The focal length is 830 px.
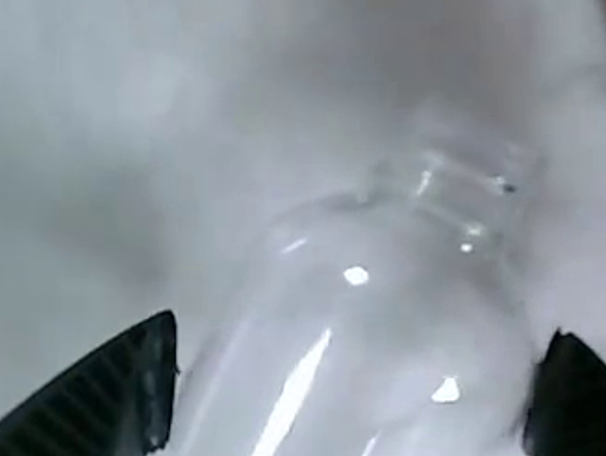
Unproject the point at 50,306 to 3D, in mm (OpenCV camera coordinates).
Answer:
(-43, 13, 140)

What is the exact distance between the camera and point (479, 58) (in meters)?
0.134

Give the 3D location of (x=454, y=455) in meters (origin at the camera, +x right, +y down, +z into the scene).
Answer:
(0.027, 0.041, 0.151)

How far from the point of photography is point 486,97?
0.136 metres

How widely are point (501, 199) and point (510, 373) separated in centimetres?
3.1

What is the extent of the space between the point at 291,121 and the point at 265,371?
4.4cm

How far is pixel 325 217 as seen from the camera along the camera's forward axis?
141 mm

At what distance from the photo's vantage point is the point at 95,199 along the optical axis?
0.136 m

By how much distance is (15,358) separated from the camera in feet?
0.464

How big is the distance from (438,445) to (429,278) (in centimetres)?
3.1

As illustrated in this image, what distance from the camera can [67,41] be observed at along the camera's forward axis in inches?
4.97

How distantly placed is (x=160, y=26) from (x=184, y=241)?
35 mm

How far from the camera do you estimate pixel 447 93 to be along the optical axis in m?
0.136

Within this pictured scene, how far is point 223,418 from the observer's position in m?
0.150
